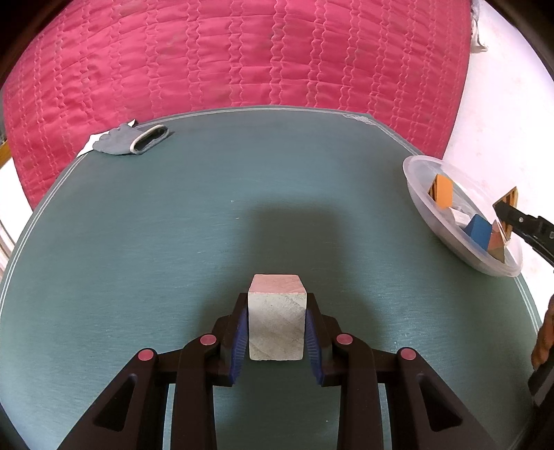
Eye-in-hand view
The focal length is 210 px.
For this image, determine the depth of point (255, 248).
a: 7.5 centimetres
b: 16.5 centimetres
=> b
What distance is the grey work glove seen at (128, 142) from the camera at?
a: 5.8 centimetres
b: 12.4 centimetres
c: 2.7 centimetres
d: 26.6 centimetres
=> d
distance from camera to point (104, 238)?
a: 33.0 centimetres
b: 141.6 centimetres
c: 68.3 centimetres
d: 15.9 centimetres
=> d
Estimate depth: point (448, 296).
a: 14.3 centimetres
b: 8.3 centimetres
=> a
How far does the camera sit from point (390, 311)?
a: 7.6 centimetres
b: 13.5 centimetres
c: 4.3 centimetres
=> b
